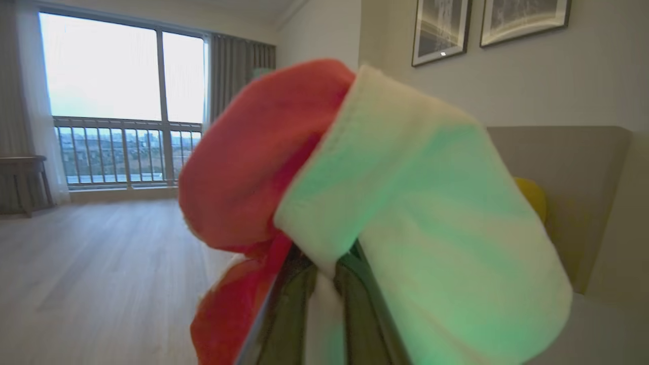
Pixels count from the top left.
In this image, is pixel [142, 284] over 0.92 meters away from the camera? (yes/no)

Yes.

In this image, is pixel [104, 291] over 2 meters away from the camera? (yes/no)

No.

In this image, is pixel [141, 173] over 2 meters away from the camera? (yes/no)

Yes.

In this image, is pixel [108, 258] over 1 meter away from the camera? (yes/no)

Yes.

In this image, is pixel [75, 187] over 2 meters away from the camera? (yes/no)

Yes.

In this image, is pixel [142, 150] over 2 meters away from the camera? (yes/no)

Yes.

I want to know how far pixel [561, 63] is from the camera. Reply in plain English.

1.23 meters.

